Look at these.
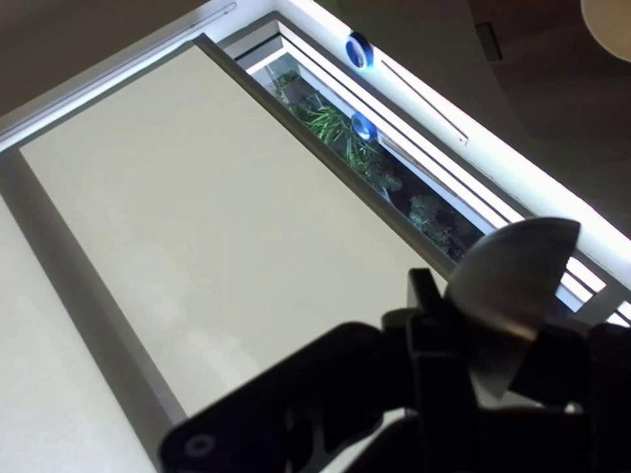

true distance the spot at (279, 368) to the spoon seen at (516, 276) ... 7.0 centimetres.
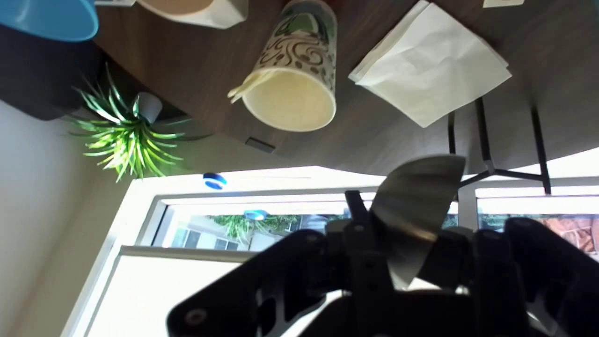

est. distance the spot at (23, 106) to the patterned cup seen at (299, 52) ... 131.4 centimetres.
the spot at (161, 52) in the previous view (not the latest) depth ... 137.9 centimetres.
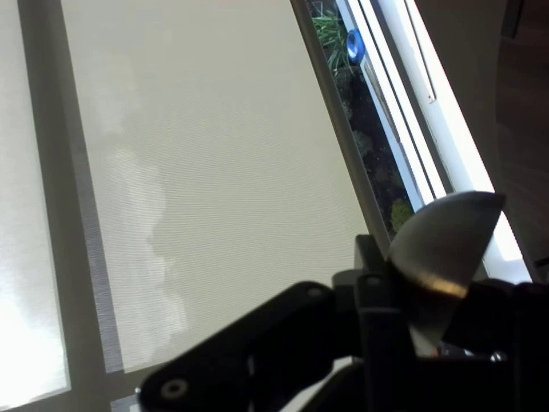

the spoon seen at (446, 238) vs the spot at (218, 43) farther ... The spot at (218, 43).
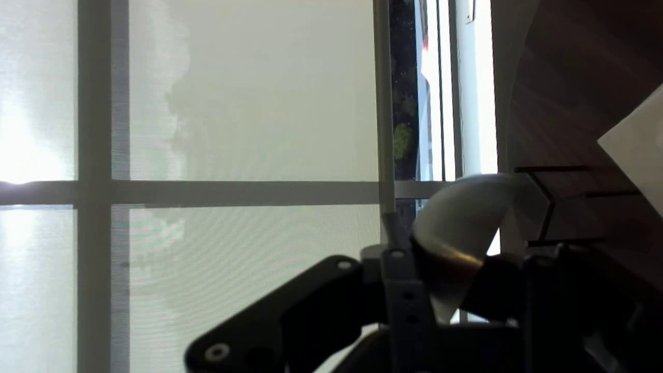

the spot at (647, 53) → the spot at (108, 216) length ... 90.1 centimetres.
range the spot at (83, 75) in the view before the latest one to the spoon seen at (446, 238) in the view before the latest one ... 103.4 centimetres.
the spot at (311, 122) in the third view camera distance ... 100.5 centimetres.
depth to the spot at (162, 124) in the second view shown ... 118.0 centimetres.
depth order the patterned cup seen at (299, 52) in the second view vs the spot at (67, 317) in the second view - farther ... The spot at (67, 317) in the second view.
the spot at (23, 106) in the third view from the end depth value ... 118.4 centimetres.
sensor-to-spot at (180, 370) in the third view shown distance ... 9.1 centimetres.
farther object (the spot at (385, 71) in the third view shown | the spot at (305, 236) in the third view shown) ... The spot at (385, 71) in the third view shown.
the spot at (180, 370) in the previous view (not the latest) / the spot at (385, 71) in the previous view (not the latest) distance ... 125.8 centimetres.
